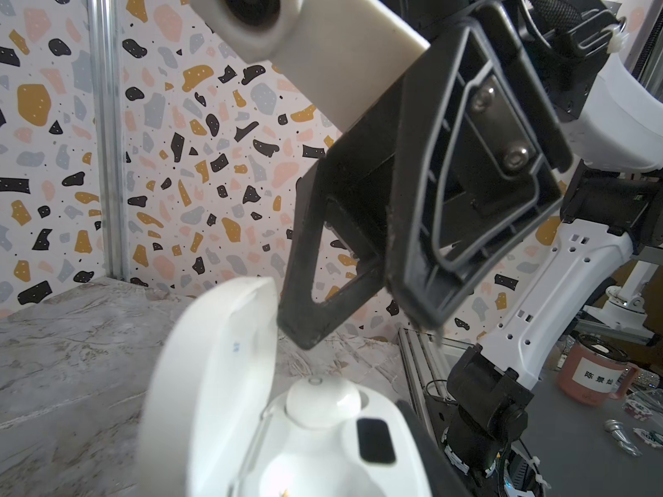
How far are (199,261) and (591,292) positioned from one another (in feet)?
2.454

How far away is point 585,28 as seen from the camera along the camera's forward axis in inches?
6.80

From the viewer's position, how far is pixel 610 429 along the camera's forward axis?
473 millimetres

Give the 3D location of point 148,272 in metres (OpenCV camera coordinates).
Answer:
(-0.476, 0.061, 0.721)

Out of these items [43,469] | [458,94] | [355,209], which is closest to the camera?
[458,94]

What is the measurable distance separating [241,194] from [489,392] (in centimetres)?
59.2

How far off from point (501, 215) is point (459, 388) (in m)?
0.334

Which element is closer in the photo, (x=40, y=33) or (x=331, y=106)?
(x=331, y=106)

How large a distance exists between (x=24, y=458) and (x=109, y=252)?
0.494 m

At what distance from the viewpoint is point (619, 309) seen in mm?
974

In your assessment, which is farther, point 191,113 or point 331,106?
point 191,113

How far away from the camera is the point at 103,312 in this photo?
531 mm

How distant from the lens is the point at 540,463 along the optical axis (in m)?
0.394

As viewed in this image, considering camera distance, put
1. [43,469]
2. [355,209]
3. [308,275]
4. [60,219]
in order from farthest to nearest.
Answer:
[60,219] > [43,469] > [355,209] > [308,275]

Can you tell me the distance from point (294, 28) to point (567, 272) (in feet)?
1.247

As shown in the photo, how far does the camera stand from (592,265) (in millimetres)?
316

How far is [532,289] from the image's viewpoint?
0.345 metres

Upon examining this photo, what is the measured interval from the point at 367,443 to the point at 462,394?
0.352 m

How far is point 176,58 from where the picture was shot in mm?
601

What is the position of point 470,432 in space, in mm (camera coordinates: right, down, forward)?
(183, 225, 353)

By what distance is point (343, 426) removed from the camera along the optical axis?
0.227ft

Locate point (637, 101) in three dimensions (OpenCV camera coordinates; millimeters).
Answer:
(269, -121, 250)

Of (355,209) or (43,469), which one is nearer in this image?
(355,209)
